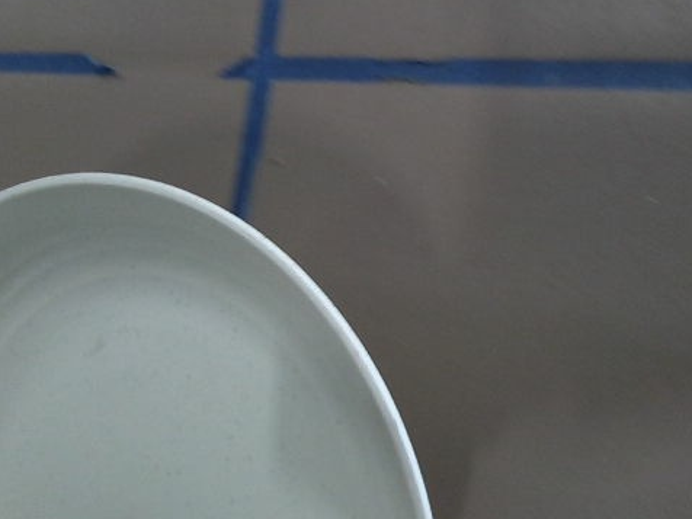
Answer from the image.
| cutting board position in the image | Can't see any cutting board. |
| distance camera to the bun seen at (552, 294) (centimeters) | Not in the image. |
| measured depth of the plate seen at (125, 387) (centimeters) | 21 |
